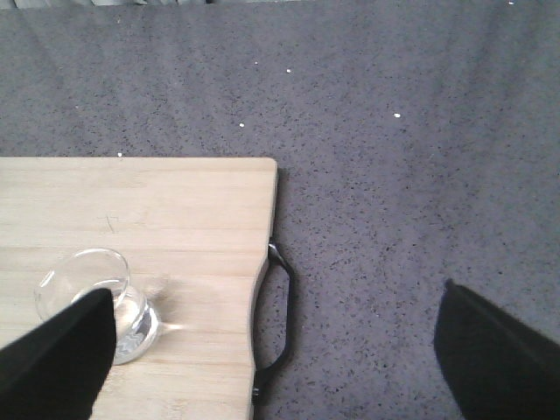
closer: the point at <311, 255> or the point at <529, 50> = the point at <311, 255>
the point at <367, 123> vs the point at <324, 66> nearer camera = the point at <367, 123>
distance between the point at <529, 50> and the point at <162, 112> = 40.4cm
the point at <432, 71> camera range = 46.3cm
